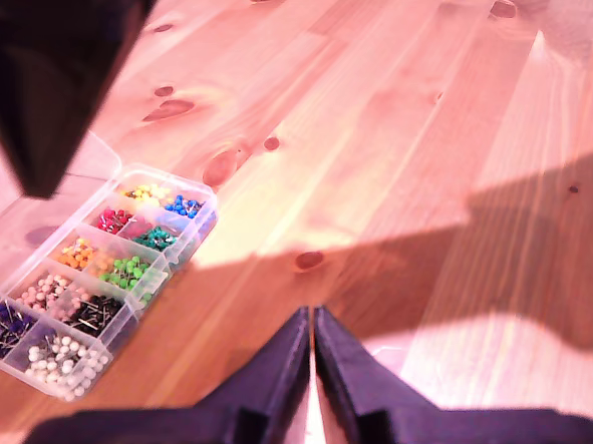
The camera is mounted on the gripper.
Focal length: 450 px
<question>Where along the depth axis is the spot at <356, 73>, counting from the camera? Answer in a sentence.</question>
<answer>The distance from the camera to the spot at <356, 73> is 36.4 centimetres.</answer>
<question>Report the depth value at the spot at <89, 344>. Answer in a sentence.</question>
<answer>The depth of the spot at <89, 344> is 20.6 centimetres.</answer>
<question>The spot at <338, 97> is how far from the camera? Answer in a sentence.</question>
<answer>The z-distance from the camera to the spot at <338, 97> is 34.3 centimetres.</answer>
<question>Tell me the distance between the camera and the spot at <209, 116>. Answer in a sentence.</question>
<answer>The distance from the camera to the spot at <209, 116> is 33.3 centimetres.</answer>
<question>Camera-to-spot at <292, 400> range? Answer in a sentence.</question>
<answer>The spot at <292, 400> appears at a camera distance of 9.6 centimetres.</answer>
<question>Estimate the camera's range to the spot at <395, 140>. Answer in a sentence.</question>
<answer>In camera coordinates, the spot at <395, 140> has a depth of 30.7 centimetres.</answer>
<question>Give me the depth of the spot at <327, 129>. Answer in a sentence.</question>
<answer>The scene depth at the spot at <327, 129> is 31.8 centimetres.</answer>
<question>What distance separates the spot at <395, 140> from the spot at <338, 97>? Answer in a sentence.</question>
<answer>Taking depth into account, the spot at <395, 140> and the spot at <338, 97> are 6.4 centimetres apart.</answer>
